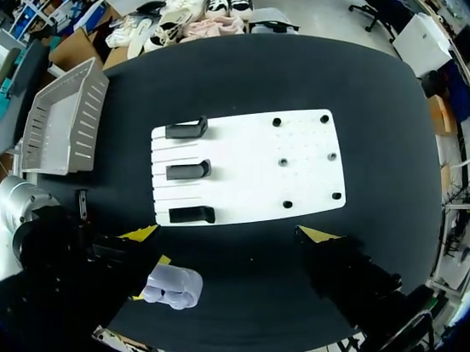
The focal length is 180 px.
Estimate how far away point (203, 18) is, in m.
0.598
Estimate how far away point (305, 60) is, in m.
0.280
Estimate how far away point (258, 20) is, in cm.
110.3
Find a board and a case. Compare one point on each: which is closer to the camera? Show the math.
Board: at (242, 157), depth ~ 25.9 cm
Case: at (174, 284), depth ~ 9.6 cm
Comparison: 9.6 < 25.9
Answer: case
